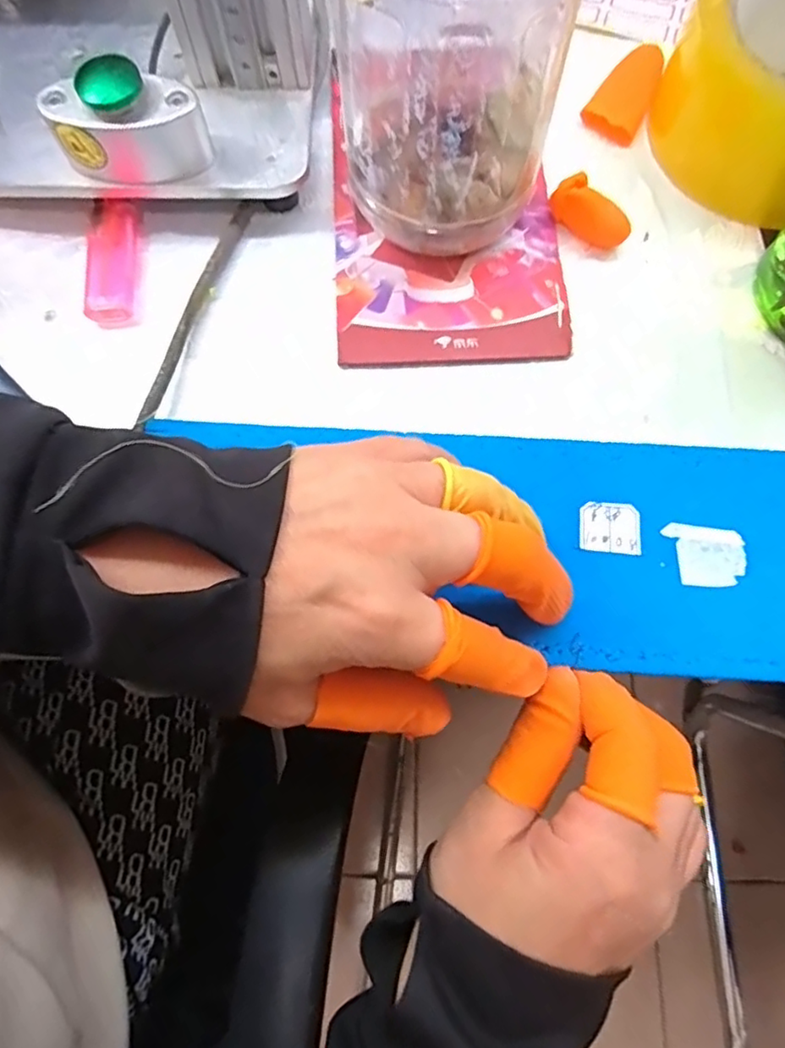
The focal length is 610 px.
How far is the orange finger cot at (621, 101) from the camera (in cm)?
27.1
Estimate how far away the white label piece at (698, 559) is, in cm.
20.5
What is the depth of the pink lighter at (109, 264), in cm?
25.1
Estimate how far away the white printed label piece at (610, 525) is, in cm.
20.8
